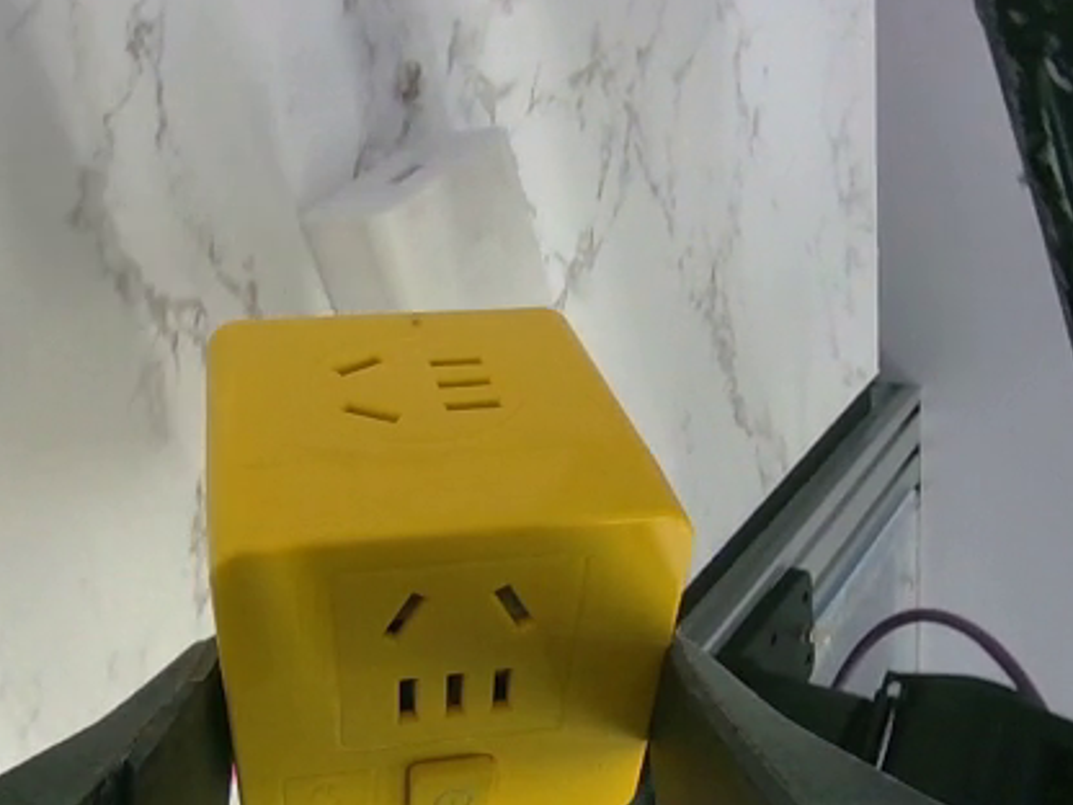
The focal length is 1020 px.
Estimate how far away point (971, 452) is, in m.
0.663
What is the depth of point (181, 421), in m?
0.228
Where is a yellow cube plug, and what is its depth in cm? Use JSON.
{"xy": [452, 530], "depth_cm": 11.4}
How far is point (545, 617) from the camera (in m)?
0.123
